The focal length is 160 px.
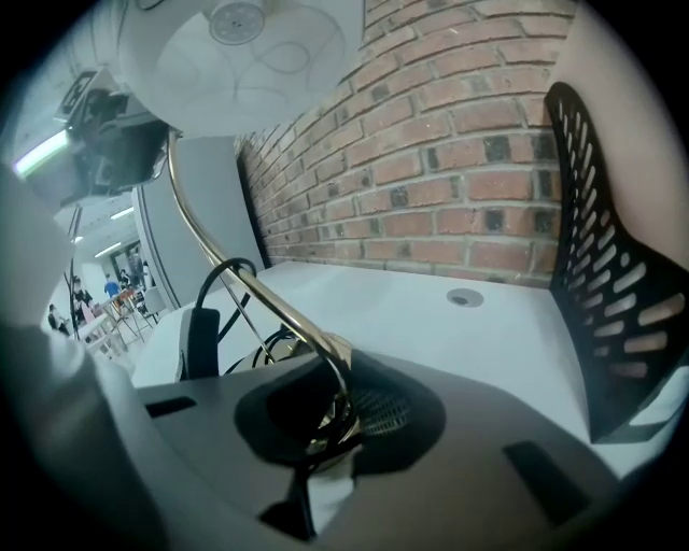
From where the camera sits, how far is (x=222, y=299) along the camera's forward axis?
1.505 ft

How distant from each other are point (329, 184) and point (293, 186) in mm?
193

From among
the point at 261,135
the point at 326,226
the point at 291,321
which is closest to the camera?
the point at 291,321

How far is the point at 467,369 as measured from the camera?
121 millimetres

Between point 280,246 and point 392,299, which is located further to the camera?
point 280,246

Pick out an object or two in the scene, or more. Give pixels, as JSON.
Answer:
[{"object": "shade", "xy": [238, 53]}, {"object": "black cord", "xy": [204, 288]}]

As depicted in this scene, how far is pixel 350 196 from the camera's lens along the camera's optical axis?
391 millimetres

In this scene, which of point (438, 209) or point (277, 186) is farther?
point (277, 186)

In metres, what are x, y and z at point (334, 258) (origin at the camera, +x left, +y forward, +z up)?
(0.032, 0.530, 0.048)

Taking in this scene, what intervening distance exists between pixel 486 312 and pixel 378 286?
0.197m

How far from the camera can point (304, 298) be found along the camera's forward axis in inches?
13.90

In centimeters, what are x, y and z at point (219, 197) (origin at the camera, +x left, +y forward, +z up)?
(61.8, 64.4, 37.6)

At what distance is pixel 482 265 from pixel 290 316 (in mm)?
324

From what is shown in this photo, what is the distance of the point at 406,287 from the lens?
298 millimetres

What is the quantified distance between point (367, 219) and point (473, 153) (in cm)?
25.7

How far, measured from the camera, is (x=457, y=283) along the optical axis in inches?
10.41

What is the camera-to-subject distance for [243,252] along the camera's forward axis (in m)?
0.778

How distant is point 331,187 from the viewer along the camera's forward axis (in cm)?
42.1
